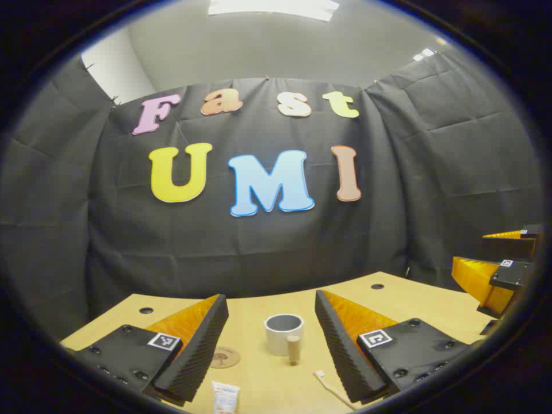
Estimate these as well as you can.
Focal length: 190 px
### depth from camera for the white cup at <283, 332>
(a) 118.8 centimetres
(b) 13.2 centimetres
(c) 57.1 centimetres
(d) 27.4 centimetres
d

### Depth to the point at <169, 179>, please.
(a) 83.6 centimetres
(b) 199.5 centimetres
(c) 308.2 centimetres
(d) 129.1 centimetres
a

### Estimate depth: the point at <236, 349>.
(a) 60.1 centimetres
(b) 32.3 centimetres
b

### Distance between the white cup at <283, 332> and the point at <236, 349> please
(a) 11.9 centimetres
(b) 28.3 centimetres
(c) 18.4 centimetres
c

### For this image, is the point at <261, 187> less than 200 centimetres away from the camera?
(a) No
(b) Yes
b

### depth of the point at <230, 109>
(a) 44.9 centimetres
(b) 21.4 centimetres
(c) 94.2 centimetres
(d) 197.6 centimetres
c

